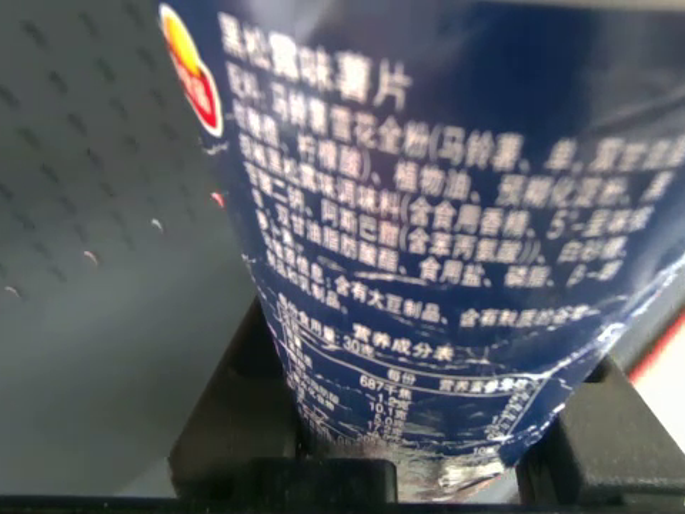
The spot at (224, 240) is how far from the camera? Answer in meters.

About 0.347 m.

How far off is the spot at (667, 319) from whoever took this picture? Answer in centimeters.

Around 33.9 cm.

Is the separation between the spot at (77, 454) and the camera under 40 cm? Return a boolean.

True

